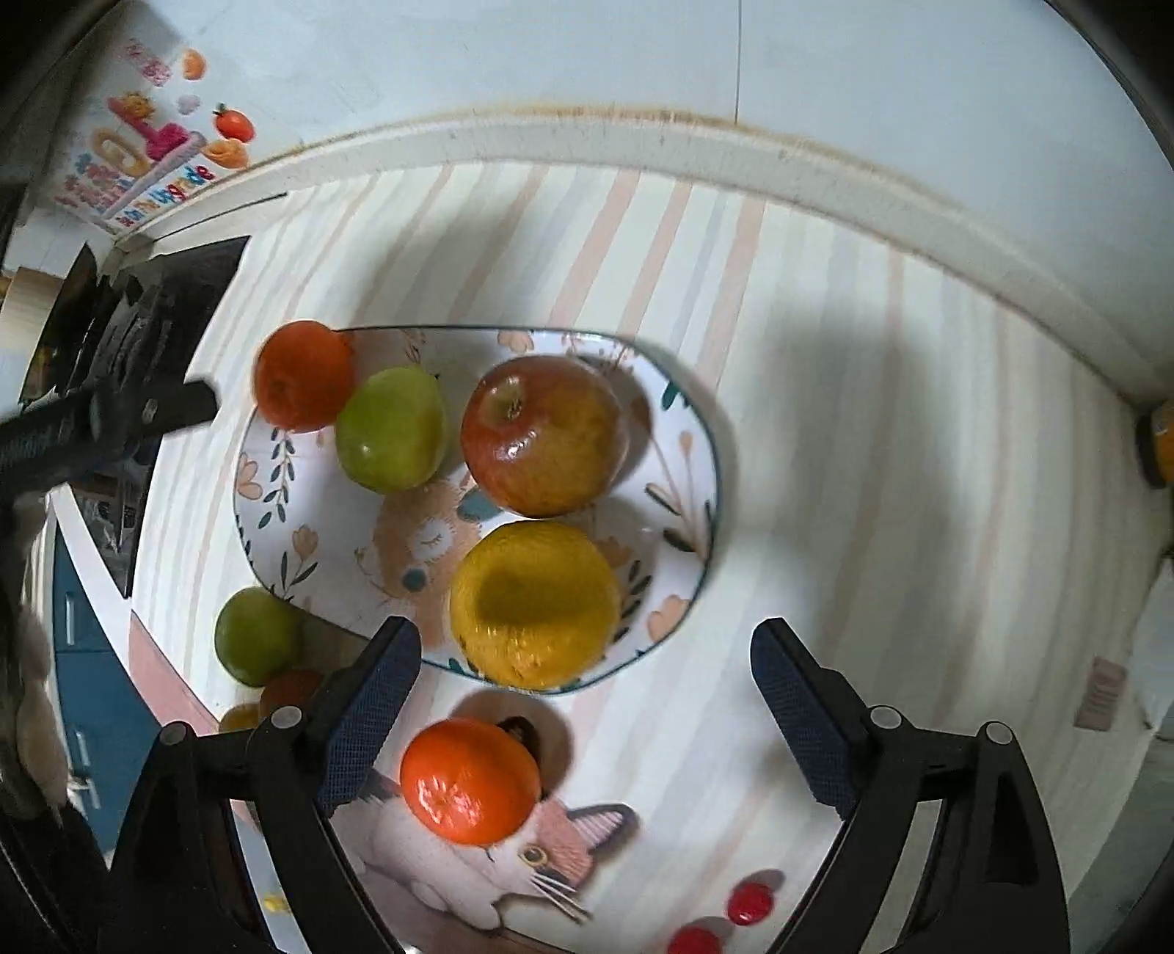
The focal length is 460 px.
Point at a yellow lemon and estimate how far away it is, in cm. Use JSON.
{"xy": [536, 594], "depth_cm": 14.2}
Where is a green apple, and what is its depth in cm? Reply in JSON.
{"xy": [389, 432], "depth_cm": 17.6}
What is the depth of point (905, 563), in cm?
17.8
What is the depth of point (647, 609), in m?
0.178
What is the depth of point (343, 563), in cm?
21.9
